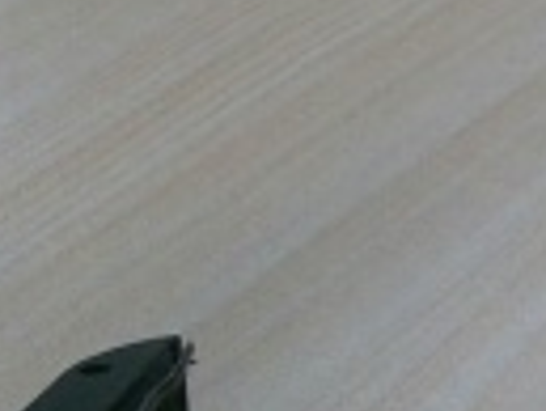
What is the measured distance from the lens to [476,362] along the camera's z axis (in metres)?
0.130

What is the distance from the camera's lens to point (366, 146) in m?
0.157

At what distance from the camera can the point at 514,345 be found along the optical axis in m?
0.131

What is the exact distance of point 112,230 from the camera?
15.4cm

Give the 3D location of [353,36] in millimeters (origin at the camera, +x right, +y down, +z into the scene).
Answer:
(15, -31, 173)

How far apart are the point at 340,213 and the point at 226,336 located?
27 millimetres

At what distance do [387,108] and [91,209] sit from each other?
2.04 inches

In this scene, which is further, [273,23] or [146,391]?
[273,23]

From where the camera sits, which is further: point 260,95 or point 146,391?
point 260,95

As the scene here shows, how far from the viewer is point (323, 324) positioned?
13.8 cm

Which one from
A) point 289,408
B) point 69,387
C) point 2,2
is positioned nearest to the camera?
point 69,387

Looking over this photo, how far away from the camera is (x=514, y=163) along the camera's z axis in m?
0.151

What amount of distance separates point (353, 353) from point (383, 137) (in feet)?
0.135

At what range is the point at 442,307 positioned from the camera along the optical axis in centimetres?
13.7

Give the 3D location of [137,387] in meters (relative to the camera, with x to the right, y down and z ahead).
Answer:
(-0.012, 0.017, 0.087)

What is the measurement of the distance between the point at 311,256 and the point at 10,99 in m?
0.063

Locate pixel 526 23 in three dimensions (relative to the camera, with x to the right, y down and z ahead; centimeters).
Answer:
(4.7, -3.4, 16.9)

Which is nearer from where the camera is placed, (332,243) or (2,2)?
(332,243)

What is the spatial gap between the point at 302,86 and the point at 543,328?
62 millimetres

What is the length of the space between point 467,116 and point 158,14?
0.062 meters

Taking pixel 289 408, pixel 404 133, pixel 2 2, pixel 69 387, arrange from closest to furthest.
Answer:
pixel 69 387 → pixel 289 408 → pixel 404 133 → pixel 2 2

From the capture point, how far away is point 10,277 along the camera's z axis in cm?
15.2

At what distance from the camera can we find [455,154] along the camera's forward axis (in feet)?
0.504
